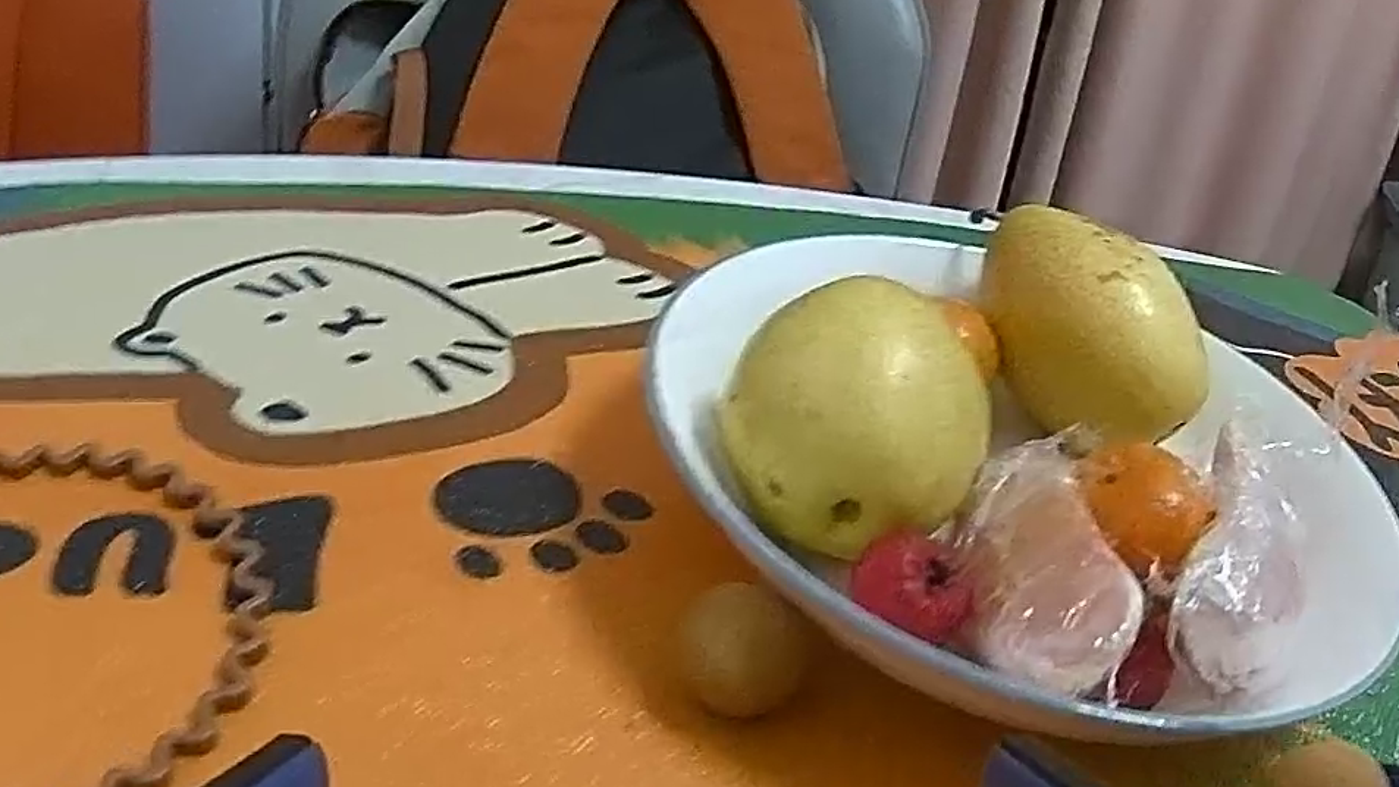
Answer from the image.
Query: If you walked around to the far side and faced the camera, would the small brown round fruit at column 739, row 639 be on your left or right relative to the small orange at column 1147, row 499?
Result: Right.
Query: Is pulling the small orange at column 1147, row 499 to the right in the photo a way to move it away from the small brown round fruit at column 739, row 639?
Result: Yes.
Query: Scanning the photo from its left edge to its right, does the centre come after or before the white plate at column 1358, row 560?
Result: Before.
